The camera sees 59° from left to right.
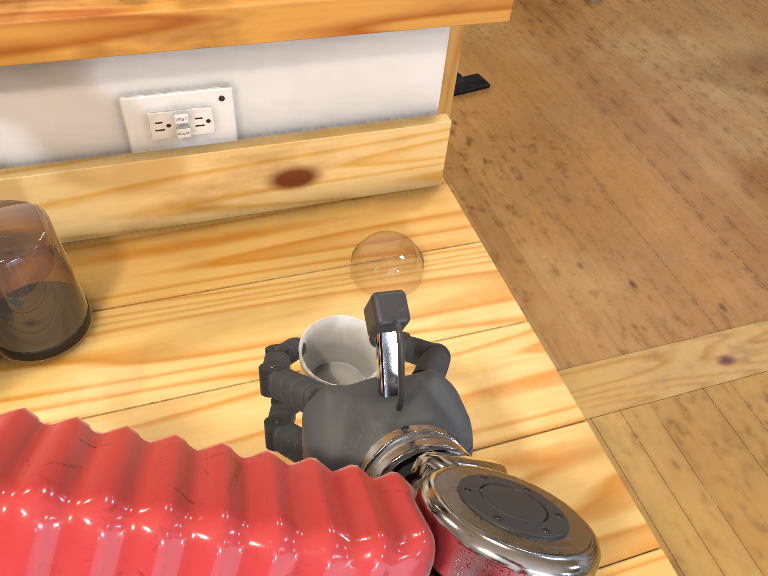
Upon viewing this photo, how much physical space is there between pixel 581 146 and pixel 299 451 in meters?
2.40

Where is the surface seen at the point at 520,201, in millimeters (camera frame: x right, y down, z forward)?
(471, -299, 2321)

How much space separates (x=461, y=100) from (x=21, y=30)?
230.1cm

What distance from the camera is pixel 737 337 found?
6.465 ft

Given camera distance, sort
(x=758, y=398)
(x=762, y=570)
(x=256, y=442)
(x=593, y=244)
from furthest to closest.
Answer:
(x=593, y=244)
(x=758, y=398)
(x=762, y=570)
(x=256, y=442)

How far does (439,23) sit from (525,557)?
1.975ft

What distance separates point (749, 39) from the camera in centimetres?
328.0

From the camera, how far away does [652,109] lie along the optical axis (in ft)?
9.14

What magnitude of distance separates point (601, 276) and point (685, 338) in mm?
306

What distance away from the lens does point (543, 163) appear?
8.132 ft

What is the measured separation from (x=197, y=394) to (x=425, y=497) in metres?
0.45

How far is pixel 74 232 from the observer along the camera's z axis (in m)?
0.77

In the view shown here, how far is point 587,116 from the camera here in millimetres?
2714

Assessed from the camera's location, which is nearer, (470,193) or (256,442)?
(256,442)

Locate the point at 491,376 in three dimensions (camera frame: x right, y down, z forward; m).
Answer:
(0.111, 0.091, 0.692)

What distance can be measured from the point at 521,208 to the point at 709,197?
710 millimetres

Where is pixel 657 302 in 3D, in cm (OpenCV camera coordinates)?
(83.2, 4.4, 204.3)

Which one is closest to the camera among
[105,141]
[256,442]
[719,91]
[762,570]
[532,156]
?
[256,442]

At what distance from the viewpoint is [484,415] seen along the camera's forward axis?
2.164 feet

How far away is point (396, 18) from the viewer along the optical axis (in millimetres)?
681

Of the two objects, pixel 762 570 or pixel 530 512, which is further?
pixel 762 570

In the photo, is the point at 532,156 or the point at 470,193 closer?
the point at 470,193

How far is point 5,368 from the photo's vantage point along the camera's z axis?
0.66 meters
